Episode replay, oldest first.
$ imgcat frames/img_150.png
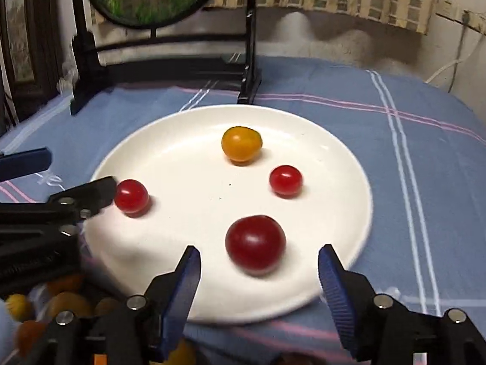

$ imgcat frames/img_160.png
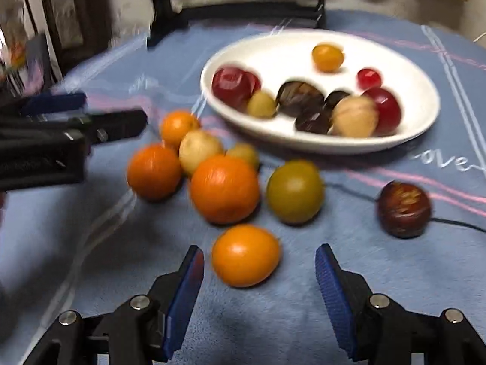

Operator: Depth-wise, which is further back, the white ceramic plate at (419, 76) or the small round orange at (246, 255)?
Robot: the white ceramic plate
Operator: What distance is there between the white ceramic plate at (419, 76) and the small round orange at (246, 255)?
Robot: 10.8 in
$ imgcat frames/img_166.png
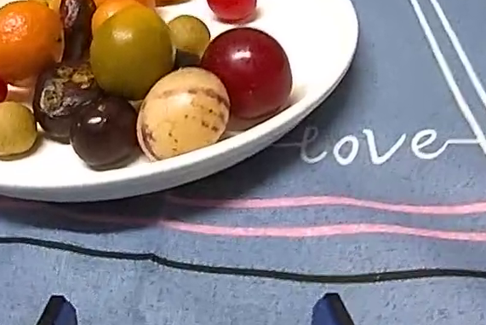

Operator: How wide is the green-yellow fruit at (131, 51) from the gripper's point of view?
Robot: 1.4 in
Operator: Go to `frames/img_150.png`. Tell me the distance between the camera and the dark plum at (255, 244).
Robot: 6.3 in
